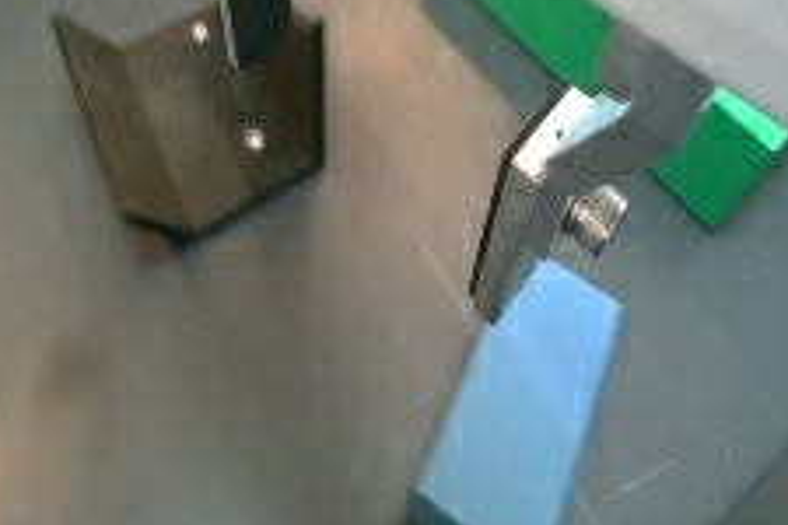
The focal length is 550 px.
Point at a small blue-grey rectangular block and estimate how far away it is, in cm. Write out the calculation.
Location: (495, 491)
Edges: (456, 401), (578, 453)
Size in the image = √((578 − 456)² + (453 − 401)²) = 133 px
Real size ≈ 4.8 cm
Distance = focal length × real size ÷ size in the image = 550 × 4.8 ÷ 133 = 19.8 cm
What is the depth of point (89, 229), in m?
0.282
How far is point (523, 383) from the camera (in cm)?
21.8
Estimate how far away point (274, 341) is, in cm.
25.8
